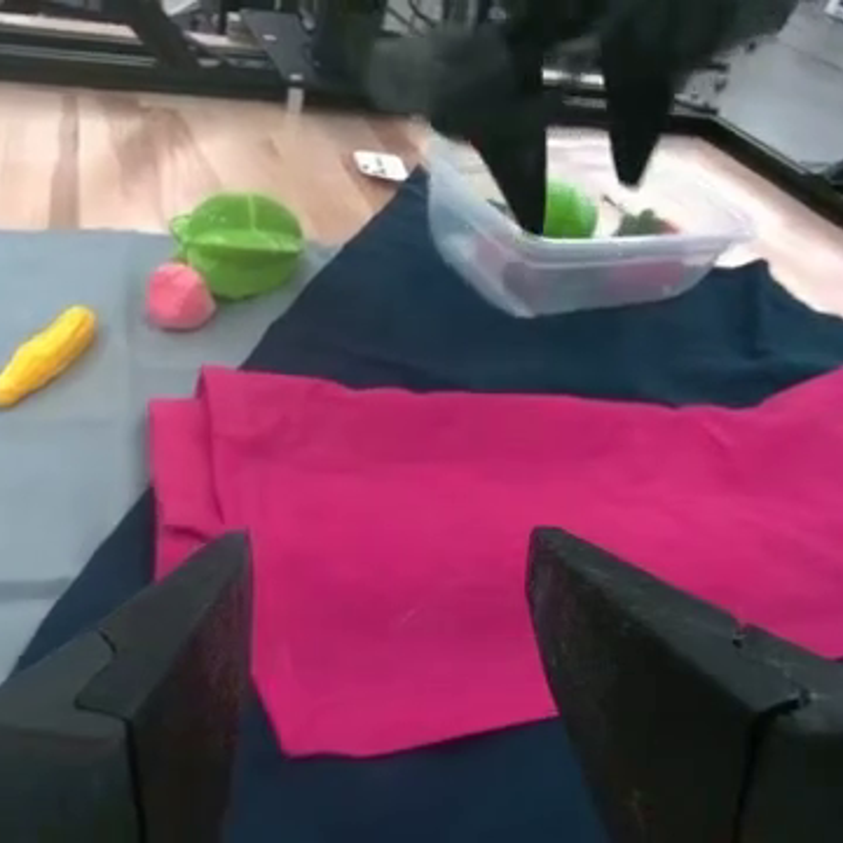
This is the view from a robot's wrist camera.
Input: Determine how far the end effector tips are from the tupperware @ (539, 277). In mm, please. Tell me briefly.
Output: The tupperware @ (539, 277) sits 301 millimeters from the gripper's fingertips.
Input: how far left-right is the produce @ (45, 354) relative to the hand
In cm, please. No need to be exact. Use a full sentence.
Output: The side offset from the fingertips to the produce @ (45, 354) works out to 12 centimeters left.
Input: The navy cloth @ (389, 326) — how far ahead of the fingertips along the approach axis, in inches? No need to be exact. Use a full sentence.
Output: The along-axis distance from the fingertips to the navy cloth @ (389, 326) works out to 11 inches.
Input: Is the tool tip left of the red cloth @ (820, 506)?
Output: Yes
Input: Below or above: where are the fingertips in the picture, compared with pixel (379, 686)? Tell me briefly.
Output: In the picture, the fingertips are above pixel (379, 686).
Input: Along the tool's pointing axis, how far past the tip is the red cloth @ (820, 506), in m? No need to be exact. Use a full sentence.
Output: Only counting the approach direction, the red cloth @ (820, 506) is forward of the fingertip plane by 0.17 meters.
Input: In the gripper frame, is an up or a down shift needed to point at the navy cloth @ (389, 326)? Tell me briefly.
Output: It's down in the gripper's frame.
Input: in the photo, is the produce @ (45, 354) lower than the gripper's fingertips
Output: No.
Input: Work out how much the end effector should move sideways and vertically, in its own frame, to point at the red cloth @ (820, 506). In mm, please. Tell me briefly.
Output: Go 186 millimeters right and 78 millimeters down.
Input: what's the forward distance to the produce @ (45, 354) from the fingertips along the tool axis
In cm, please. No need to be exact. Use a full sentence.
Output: The produce @ (45, 354) lies ahead of the gripper tips, along the gripper axis, by 20 centimeters.
